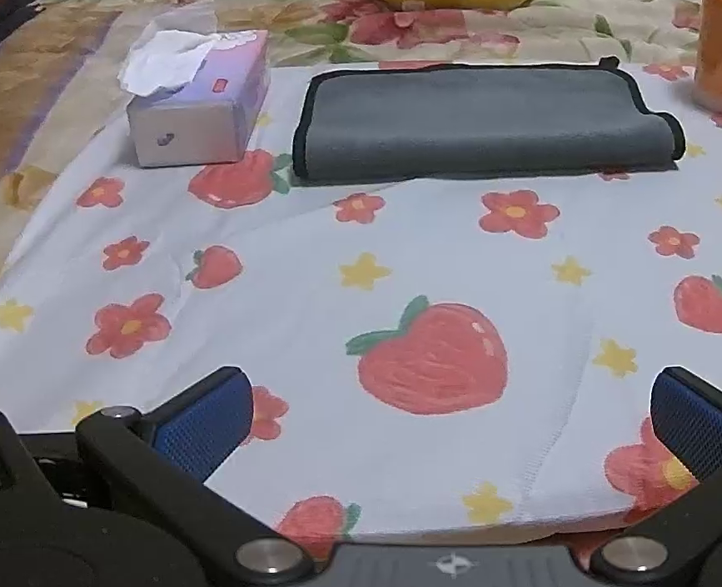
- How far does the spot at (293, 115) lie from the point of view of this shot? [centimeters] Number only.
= 52.1
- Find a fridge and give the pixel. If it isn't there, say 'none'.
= none
